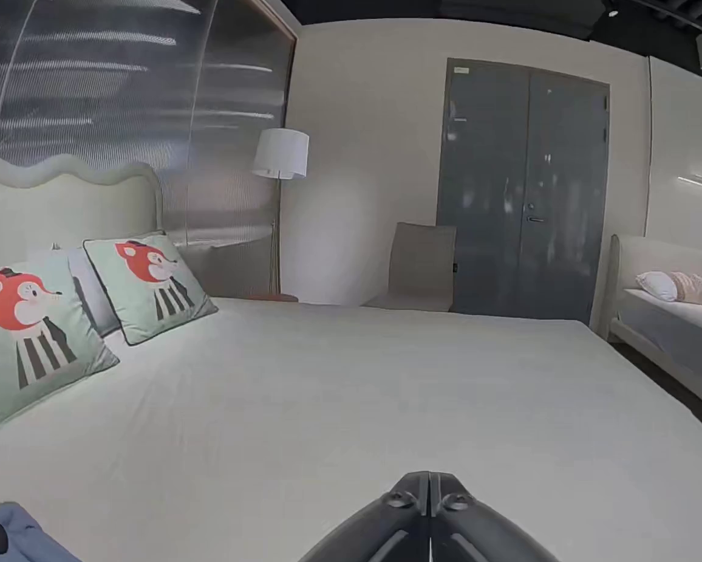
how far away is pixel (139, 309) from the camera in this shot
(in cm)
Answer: ~101 centimeters
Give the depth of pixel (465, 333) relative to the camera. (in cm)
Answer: ~102 centimeters
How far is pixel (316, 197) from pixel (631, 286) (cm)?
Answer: ~275 centimeters
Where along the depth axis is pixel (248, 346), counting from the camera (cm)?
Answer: ~94 centimeters
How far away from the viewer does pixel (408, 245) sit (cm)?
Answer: ~201 centimeters
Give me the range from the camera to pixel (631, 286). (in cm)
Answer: ~214 centimeters
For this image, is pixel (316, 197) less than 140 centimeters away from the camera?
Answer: No
